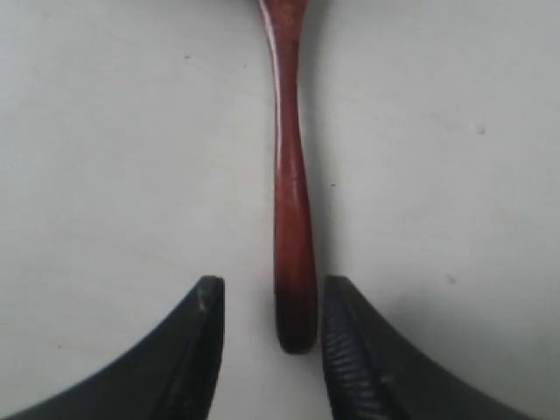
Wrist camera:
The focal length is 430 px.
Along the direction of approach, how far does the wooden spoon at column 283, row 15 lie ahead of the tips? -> 4.8 centimetres
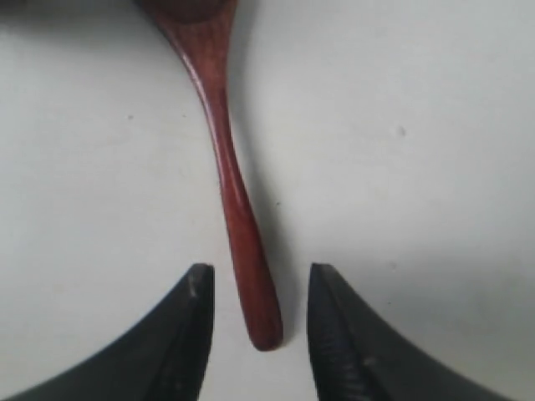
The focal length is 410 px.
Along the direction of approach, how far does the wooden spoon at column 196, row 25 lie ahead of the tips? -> 5.6 centimetres
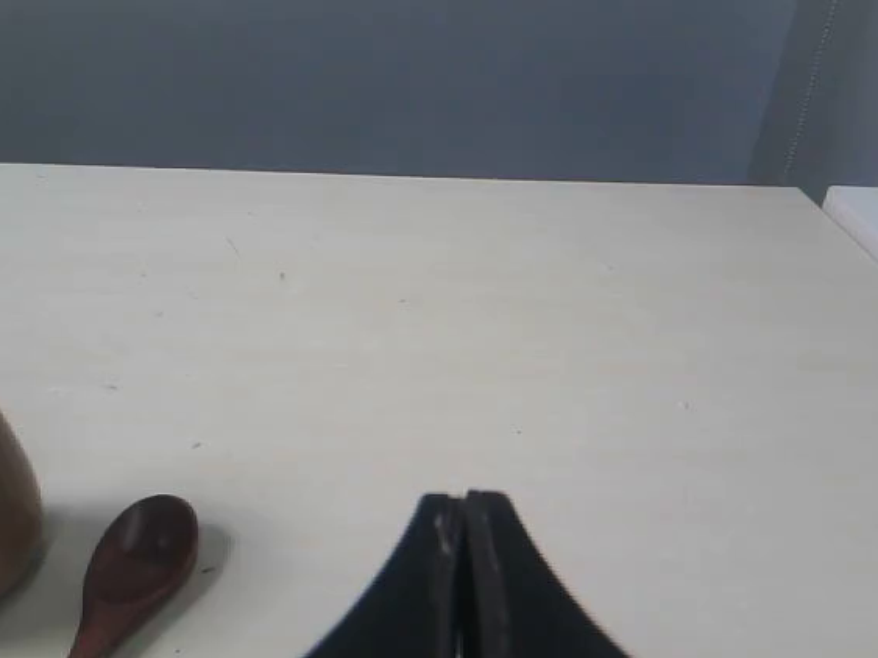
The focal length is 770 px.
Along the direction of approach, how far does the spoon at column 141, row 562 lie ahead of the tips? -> 15.7 centimetres
